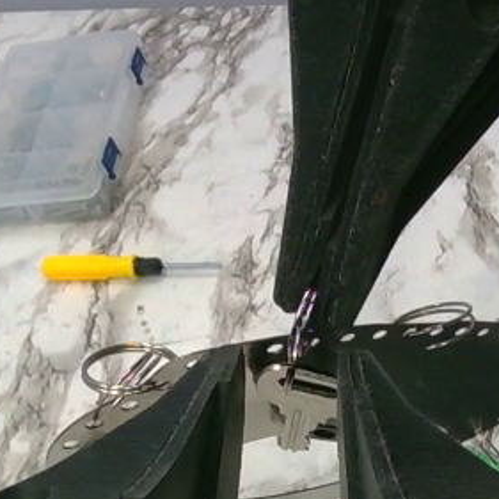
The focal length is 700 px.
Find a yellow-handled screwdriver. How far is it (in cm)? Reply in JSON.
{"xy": [61, 269], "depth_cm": 53.4}
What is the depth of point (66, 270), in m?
0.533
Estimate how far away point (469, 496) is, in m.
0.074
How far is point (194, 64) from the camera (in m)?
0.677
